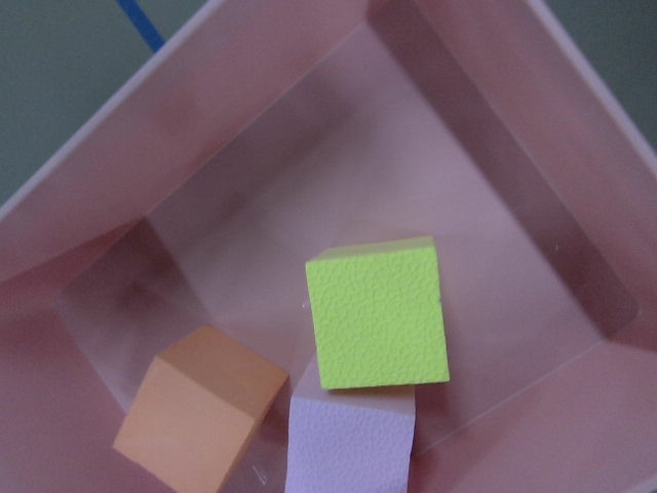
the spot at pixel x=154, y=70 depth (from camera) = 193 mm.
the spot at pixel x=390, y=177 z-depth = 274 mm.
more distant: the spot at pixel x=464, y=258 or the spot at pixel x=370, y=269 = The spot at pixel x=464, y=258.
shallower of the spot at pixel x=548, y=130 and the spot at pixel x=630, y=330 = The spot at pixel x=548, y=130.
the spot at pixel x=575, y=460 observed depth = 206 mm.
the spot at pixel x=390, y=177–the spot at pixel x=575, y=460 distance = 166 mm.
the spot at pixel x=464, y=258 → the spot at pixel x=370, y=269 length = 79 mm.
